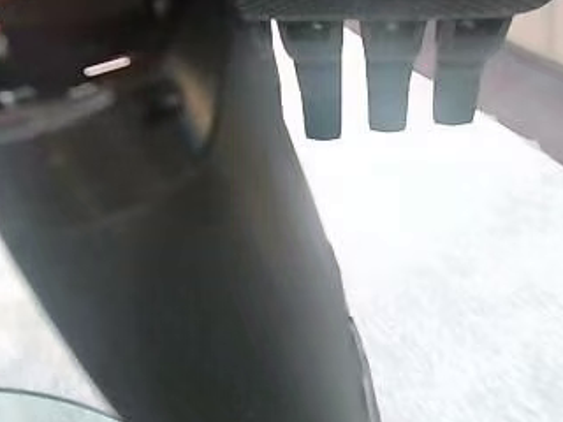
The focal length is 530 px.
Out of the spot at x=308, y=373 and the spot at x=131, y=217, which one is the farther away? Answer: The spot at x=308, y=373.
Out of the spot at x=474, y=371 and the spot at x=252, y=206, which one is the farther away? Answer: The spot at x=474, y=371.
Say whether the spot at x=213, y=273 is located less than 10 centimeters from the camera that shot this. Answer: Yep.
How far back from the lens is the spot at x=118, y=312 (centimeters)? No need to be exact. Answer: 6 centimeters.
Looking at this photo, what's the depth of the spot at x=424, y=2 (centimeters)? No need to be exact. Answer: 7 centimeters.
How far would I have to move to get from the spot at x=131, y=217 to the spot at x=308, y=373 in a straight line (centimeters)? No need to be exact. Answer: 4 centimeters.
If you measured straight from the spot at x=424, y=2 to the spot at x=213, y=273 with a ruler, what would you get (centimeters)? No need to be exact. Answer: 5 centimeters.
